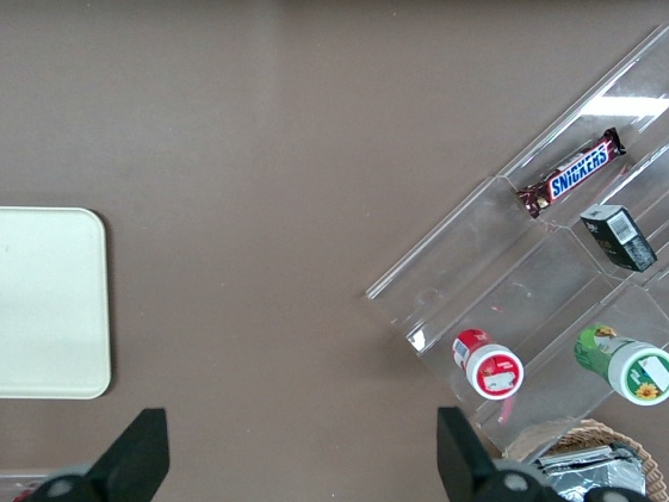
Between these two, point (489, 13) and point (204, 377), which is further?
point (204, 377)

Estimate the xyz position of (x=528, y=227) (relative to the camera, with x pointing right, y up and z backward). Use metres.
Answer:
(0.253, 0.031, -0.617)

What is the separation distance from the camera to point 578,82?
595 mm

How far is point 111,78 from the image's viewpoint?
0.596m

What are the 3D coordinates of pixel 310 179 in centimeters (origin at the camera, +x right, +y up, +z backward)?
(-3.1, 9.2, -60.9)

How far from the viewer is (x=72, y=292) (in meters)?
0.626

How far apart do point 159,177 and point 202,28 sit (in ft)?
0.629

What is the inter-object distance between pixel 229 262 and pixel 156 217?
11.0cm

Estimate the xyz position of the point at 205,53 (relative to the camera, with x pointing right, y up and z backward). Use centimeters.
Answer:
(-16.0, 24.6, -58.9)

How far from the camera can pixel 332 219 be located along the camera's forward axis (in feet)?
2.017

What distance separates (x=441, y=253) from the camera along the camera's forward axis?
2.023ft

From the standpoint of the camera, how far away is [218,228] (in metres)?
0.616

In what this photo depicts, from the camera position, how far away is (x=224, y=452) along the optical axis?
65.4 cm

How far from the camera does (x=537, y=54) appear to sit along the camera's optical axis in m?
0.590

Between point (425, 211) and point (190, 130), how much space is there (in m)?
0.317

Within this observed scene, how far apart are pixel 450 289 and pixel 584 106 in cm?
28.3

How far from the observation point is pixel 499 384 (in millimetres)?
455

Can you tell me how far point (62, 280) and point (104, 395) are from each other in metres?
0.165

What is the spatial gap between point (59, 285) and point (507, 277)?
586 millimetres

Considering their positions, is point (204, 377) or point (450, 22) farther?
point (204, 377)
